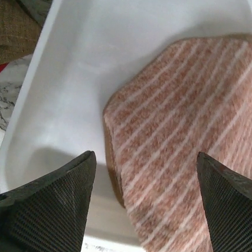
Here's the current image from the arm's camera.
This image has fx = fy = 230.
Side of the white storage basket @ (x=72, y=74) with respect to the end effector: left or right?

Left

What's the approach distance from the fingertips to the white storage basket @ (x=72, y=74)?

10.5 cm

